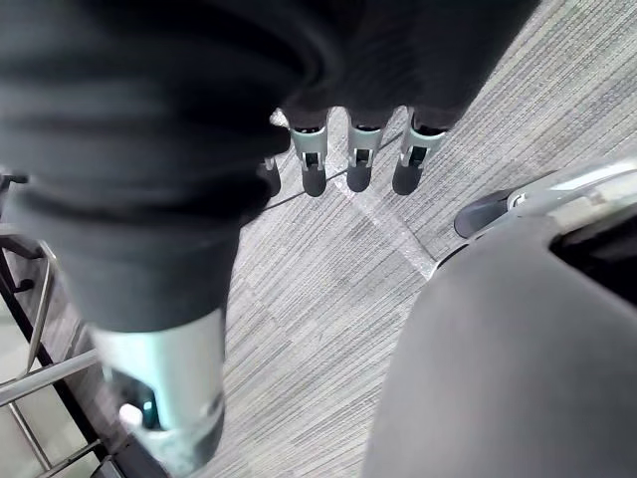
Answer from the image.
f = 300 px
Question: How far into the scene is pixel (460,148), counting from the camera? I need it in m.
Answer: Estimated at 0.496 meters.

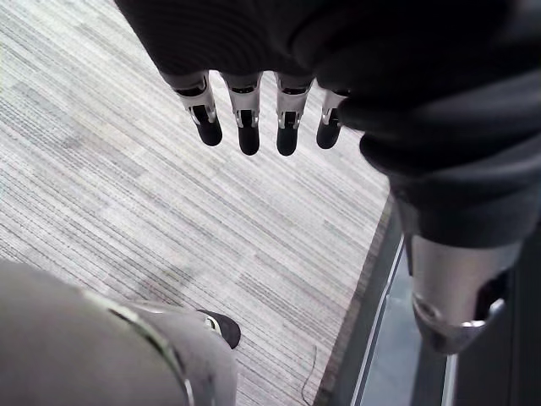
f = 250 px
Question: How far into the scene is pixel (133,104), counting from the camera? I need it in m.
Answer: Estimated at 0.645 meters.

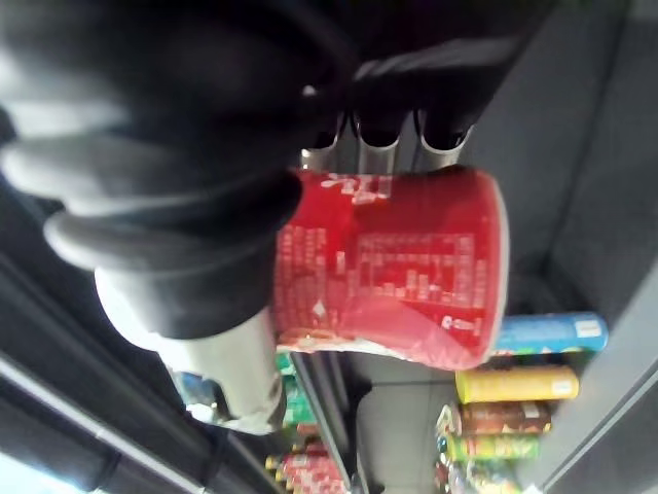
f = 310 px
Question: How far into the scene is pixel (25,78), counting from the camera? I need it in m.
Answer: Estimated at 0.039 meters.

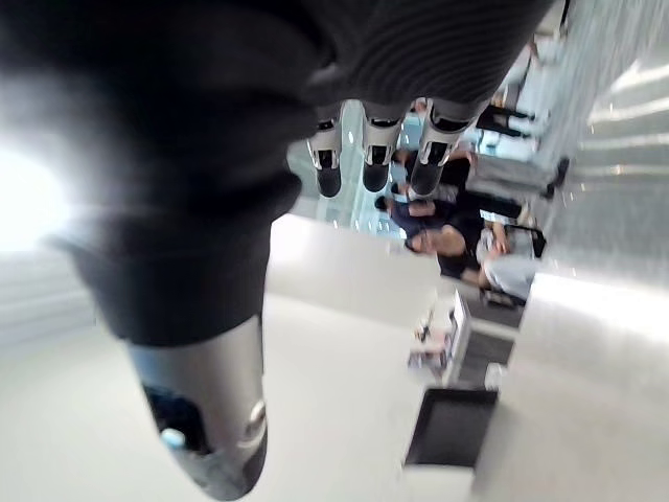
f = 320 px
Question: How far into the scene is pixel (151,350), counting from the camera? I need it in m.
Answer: Estimated at 0.066 meters.

